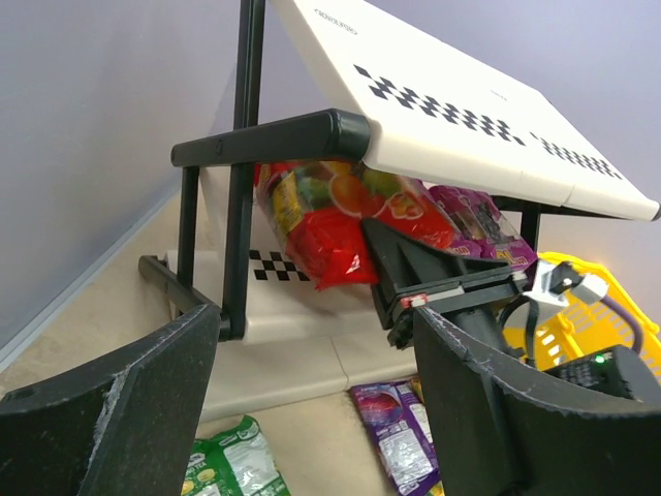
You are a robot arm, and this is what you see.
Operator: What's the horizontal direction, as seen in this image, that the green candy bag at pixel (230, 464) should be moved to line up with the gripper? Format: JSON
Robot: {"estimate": "right"}
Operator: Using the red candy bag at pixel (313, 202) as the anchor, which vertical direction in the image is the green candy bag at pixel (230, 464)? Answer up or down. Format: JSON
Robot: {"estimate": "down"}
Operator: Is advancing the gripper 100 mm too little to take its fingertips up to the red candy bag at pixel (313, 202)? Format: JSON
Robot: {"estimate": true}
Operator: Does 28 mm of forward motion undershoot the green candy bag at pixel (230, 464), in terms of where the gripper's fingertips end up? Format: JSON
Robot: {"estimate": true}
